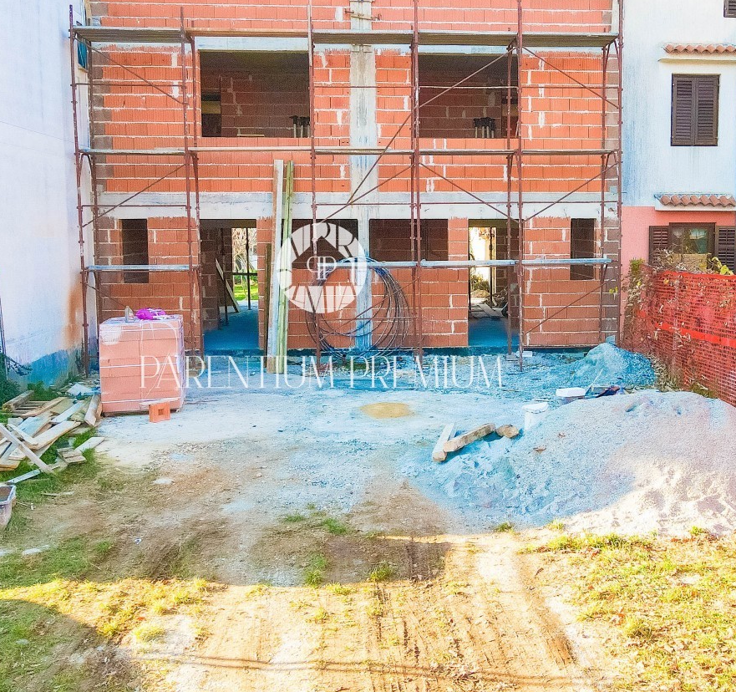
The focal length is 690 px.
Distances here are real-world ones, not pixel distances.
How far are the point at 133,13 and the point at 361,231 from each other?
5.63 metres

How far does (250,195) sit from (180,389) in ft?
15.3

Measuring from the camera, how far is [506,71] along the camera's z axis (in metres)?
14.0

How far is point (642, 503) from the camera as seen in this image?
5.80m

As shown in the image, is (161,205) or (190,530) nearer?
(190,530)

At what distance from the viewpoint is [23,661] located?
389cm

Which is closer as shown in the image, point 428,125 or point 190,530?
point 190,530

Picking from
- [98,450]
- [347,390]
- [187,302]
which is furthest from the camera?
[187,302]

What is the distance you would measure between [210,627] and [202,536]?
1389 mm

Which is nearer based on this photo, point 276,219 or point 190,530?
point 190,530

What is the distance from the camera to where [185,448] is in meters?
7.84

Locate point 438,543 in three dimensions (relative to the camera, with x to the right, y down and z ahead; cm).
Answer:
(54, 154, 556)

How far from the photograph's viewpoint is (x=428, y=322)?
43.7 ft

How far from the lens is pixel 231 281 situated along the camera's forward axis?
19.2 meters

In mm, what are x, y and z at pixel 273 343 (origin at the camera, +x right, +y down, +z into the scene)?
(-1655, -42, 12018)

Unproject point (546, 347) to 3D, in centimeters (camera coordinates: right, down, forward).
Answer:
(342, 1, 1362)

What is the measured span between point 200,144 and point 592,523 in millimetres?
9444

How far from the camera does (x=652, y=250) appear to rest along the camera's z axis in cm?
1377

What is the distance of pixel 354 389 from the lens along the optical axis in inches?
424

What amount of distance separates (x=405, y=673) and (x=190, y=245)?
30.6 ft

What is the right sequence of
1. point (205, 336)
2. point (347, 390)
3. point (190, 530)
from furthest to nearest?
point (205, 336)
point (347, 390)
point (190, 530)

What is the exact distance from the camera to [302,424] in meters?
8.84

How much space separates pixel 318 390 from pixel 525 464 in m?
4.66
